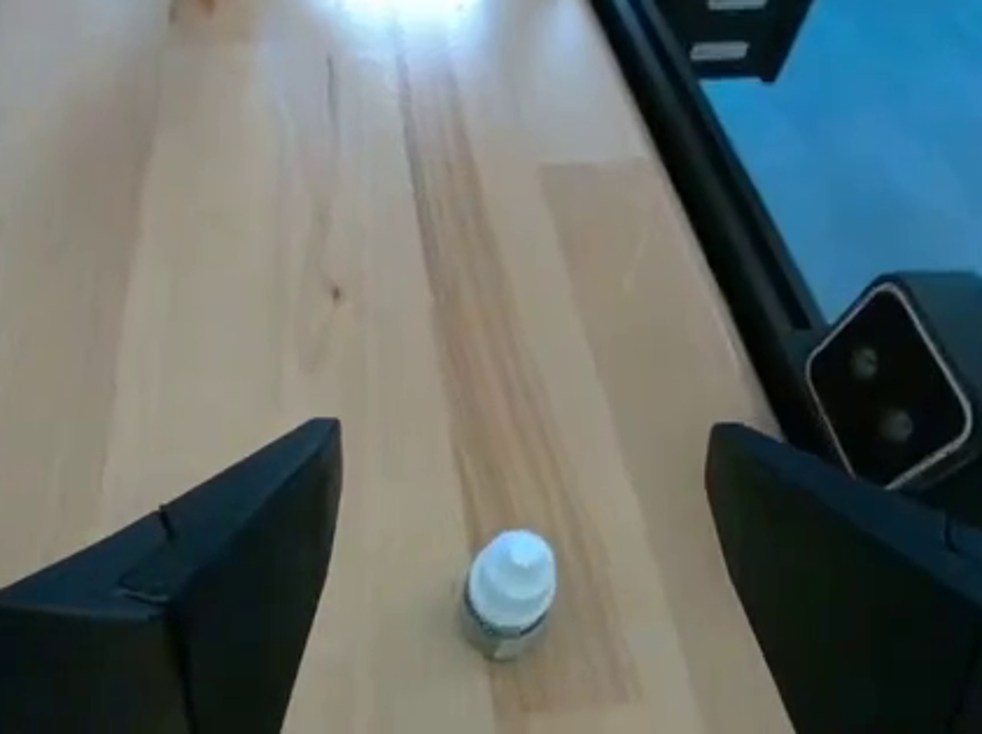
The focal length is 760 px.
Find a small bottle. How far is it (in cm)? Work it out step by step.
Position in the image: (509, 579)
Edges: (467, 582), (550, 607)
Span in pixels = √((550 − 467)² + (607 − 582)²) = 87 px
True span ≈ 1.8 cm
Distance from the camera = focal length × true span ÷ span in pixels = 760 × 1.8 ÷ 87 = 15.7 cm
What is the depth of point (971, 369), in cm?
16.4
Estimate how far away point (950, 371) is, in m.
0.165
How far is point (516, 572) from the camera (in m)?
0.148
